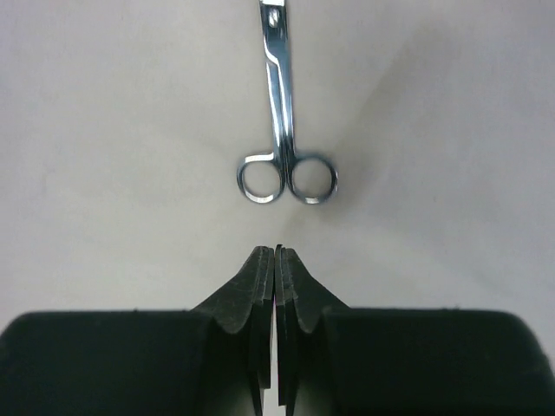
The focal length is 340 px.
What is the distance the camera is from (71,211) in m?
0.201

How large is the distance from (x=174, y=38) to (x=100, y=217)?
11.3cm

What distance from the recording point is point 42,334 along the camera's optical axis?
0.100 feet

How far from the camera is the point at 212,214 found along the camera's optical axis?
0.637 feet

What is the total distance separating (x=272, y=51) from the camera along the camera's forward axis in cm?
14.9

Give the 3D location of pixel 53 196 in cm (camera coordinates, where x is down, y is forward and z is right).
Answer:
(-0.6, 19.7, -12.9)

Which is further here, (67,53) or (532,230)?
(532,230)

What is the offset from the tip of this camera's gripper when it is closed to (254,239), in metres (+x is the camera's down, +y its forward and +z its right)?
(0.000, 0.051, -0.010)

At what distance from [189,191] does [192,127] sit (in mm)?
37

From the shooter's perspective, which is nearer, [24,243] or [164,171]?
[164,171]

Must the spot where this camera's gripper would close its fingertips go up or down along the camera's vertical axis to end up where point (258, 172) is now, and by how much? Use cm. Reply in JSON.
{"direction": "up", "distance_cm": 3.6}

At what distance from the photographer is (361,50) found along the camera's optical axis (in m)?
0.146

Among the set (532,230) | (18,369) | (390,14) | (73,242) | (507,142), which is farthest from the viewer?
(73,242)

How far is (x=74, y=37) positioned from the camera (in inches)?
6.02

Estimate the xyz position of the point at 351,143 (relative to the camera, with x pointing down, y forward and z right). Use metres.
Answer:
(-0.031, 0.167, 0.037)

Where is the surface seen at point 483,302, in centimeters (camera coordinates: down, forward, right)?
(6.1, 21.4, 13.1)

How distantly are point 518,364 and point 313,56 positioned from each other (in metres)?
0.144

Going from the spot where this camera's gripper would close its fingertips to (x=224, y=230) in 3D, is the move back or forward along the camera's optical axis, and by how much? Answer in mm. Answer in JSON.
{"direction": "forward", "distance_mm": 50}

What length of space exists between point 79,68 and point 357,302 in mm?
203

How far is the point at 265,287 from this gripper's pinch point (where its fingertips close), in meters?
0.055

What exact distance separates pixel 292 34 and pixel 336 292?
151 mm

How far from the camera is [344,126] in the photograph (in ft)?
0.535

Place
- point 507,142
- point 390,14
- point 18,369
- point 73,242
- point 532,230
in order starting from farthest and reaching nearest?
1. point 73,242
2. point 532,230
3. point 507,142
4. point 390,14
5. point 18,369

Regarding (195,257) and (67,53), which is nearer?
(67,53)

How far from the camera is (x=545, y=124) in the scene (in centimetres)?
15.6

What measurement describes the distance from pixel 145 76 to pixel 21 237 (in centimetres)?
14.0

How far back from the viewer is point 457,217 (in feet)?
0.604
